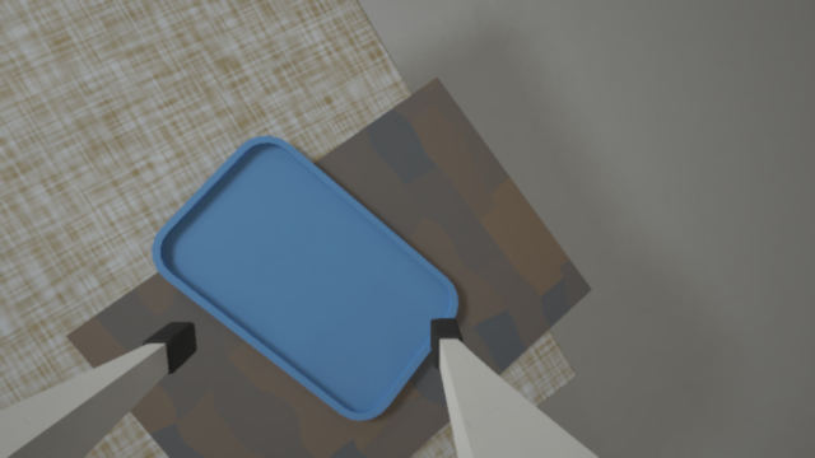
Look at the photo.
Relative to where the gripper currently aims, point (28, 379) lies 27.5 cm to the left and 12.0 cm down.
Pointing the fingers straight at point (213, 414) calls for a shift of 13.4 cm to the left and 16.3 cm down.
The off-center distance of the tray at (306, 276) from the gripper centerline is 5.6 cm to the left.
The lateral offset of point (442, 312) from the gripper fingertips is 7.4 cm to the right.
